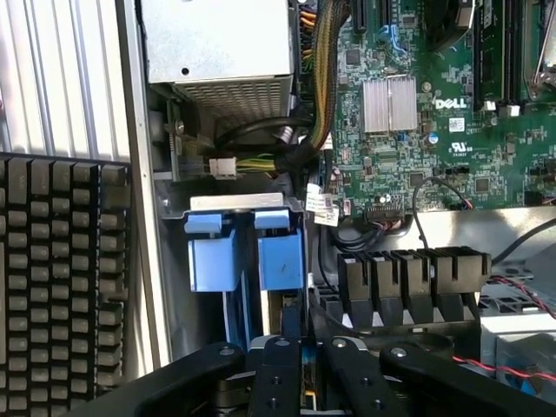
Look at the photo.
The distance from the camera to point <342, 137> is 295 millimetres.
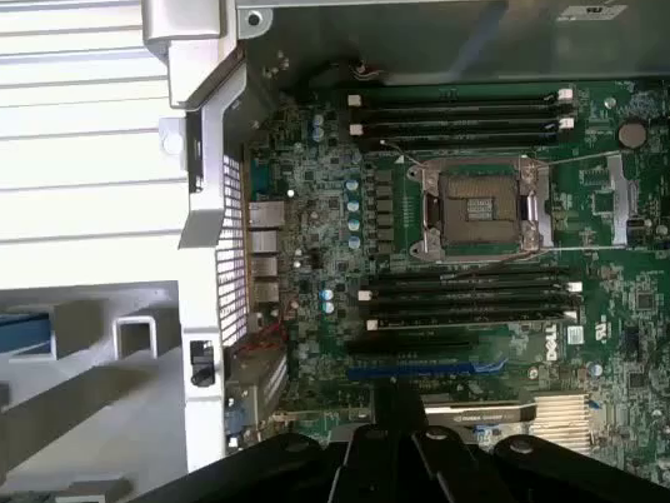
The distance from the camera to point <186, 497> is 84 millimetres.
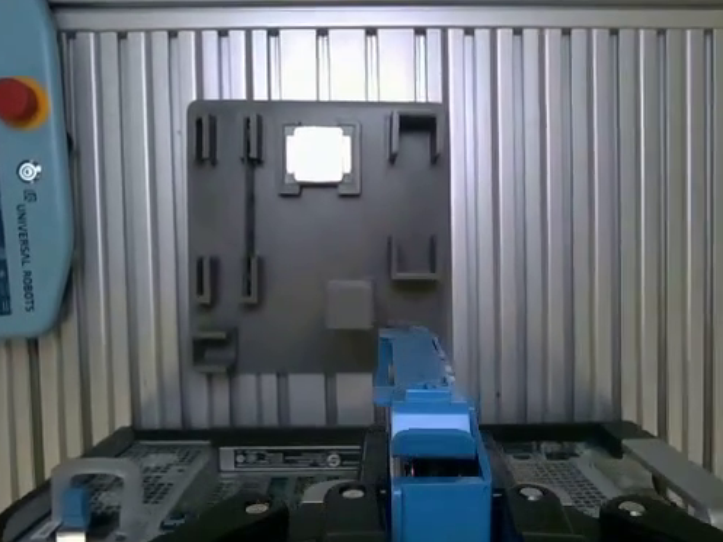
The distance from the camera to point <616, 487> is 366 millimetres.
